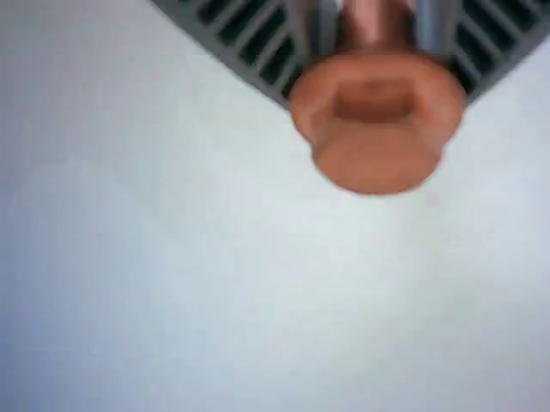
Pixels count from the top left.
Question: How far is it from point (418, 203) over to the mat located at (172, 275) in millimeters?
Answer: Around 118 millimetres, point to point.

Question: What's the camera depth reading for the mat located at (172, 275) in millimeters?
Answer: That's 175 millimetres.

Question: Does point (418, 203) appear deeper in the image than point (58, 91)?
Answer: yes

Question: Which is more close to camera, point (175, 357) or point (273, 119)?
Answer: Point (273, 119), it seems.

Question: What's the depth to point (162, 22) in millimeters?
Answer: It's roughly 143 millimetres from the lens.

